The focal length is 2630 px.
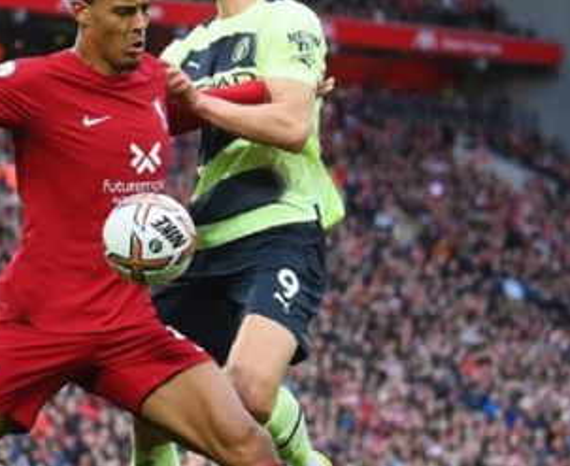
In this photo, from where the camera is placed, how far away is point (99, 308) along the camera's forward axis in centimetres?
961

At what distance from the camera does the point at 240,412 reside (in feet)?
31.5

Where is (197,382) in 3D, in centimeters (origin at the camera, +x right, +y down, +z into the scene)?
(-32, 54, 961)

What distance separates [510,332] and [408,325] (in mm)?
3305

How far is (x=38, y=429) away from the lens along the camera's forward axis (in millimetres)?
39861

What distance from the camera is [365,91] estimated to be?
6512 centimetres

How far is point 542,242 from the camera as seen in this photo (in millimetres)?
59976

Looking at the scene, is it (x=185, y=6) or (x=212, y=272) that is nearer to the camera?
(x=212, y=272)

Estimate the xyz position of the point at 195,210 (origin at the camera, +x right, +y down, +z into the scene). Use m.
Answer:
(-0.39, -0.10, 11.52)

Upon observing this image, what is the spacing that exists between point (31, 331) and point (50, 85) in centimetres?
91

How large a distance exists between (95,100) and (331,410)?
37373 mm

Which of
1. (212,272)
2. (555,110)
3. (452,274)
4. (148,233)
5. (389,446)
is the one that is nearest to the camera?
(148,233)

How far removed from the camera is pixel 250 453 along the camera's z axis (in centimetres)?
965

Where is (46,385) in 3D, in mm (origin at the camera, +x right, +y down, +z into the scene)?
(-874, 560, 9627)

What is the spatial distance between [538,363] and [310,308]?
42.9 meters

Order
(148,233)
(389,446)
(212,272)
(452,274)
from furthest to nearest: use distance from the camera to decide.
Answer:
1. (452,274)
2. (389,446)
3. (212,272)
4. (148,233)

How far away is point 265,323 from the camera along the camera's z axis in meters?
11.0

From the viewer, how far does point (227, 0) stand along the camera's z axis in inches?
458

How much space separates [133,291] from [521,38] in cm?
5786

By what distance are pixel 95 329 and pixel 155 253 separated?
0.37 meters

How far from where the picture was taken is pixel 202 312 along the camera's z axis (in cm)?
1164

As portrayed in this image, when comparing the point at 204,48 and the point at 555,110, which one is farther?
the point at 555,110

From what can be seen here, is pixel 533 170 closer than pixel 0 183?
No
